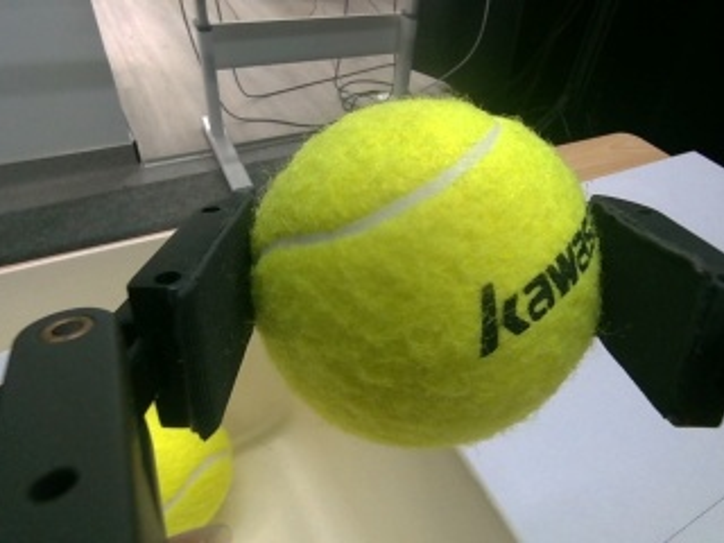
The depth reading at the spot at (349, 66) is 2486 mm.
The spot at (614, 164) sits 623 mm from the camera.
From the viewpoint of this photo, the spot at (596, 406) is 328 mm away.
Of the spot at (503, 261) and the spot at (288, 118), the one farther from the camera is the spot at (288, 118).
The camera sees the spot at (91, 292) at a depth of 207 mm.
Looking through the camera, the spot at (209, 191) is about 1634 mm away.
